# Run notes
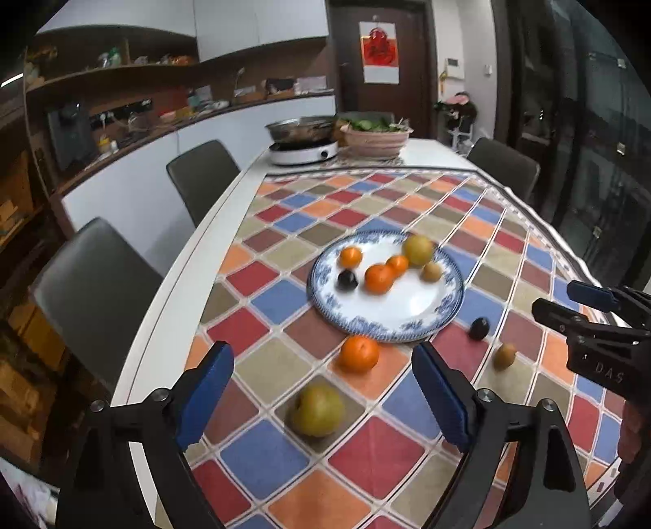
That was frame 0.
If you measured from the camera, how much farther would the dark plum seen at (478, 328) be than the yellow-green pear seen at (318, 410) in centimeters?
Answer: approximately 6.6 cm
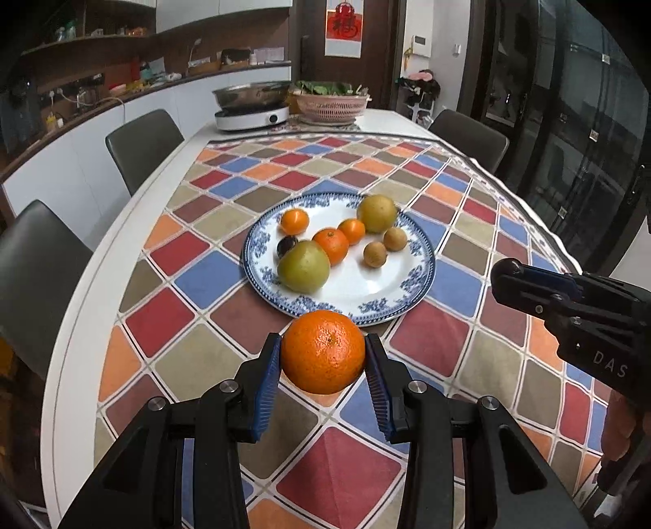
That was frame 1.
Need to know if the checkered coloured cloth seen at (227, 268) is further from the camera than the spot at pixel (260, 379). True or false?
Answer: true
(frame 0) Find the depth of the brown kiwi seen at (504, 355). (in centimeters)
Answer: approximately 21.5 cm
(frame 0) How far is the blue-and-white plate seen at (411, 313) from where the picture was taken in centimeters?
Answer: approximately 29.7 cm
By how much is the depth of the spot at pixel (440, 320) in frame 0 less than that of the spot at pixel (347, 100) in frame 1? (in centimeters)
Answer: 31.8 cm
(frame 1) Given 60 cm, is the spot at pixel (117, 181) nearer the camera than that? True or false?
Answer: false
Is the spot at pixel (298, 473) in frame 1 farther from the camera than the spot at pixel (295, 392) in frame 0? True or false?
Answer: false
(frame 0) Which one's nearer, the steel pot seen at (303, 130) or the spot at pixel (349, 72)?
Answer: the steel pot seen at (303, 130)
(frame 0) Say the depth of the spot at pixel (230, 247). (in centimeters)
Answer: approximately 45.0 cm
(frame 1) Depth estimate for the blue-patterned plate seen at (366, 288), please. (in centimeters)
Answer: approximately 24.7 cm
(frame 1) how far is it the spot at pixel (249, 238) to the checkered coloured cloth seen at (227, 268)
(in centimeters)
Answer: approximately 4.4 cm
